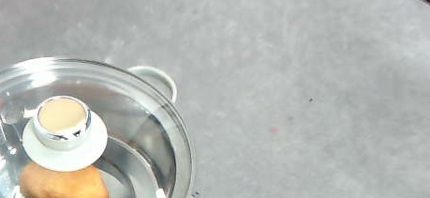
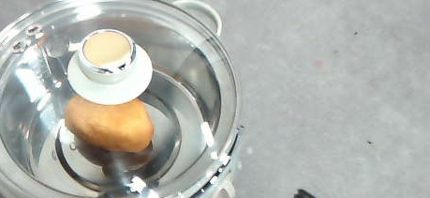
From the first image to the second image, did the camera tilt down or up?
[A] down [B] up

A

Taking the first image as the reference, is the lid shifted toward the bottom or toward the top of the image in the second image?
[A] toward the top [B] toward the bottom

A

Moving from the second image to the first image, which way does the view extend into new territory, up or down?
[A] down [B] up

B

